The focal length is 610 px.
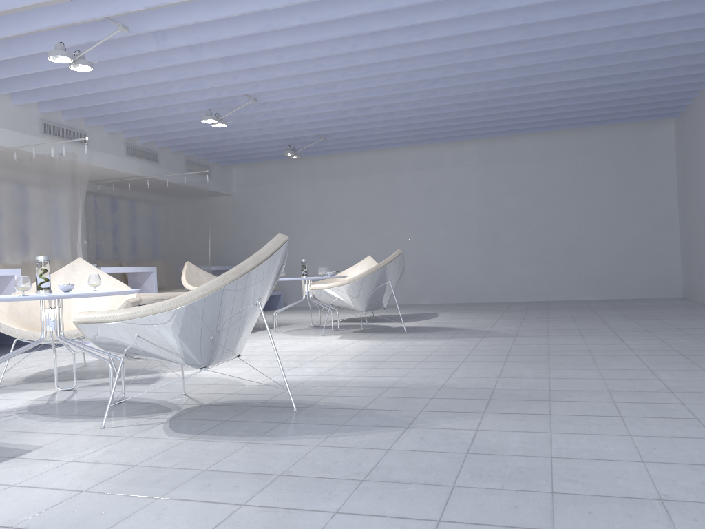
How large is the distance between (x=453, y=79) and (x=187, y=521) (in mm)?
5680

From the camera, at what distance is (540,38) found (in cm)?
541

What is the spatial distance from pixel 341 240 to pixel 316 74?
14.3 ft

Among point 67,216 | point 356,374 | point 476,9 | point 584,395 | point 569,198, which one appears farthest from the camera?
point 569,198

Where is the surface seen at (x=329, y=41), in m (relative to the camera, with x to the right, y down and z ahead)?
(-0.20, -1.92, 5.27)

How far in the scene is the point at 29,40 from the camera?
4936 millimetres

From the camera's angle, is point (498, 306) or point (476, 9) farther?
point (498, 306)

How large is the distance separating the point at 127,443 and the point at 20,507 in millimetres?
593

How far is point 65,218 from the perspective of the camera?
19.5 ft

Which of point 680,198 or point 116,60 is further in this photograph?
point 680,198

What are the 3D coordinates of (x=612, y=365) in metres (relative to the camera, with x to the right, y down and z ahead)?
(1.43, 0.55, 3.36)

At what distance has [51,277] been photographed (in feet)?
13.5

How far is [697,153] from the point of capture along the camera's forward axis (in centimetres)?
740

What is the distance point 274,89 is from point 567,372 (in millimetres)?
4255

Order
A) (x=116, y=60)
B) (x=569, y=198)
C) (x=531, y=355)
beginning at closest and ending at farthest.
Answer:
(x=531, y=355)
(x=116, y=60)
(x=569, y=198)

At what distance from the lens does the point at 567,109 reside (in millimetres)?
7655

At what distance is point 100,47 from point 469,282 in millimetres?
6251

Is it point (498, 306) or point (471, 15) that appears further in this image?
point (498, 306)

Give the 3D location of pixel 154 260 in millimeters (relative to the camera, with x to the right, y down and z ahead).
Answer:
(-2679, -61, 8264)

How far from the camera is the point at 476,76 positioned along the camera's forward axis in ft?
20.6

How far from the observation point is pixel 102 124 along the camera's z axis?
727 cm

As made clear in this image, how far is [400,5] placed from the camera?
14.3ft

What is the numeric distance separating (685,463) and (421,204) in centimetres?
816
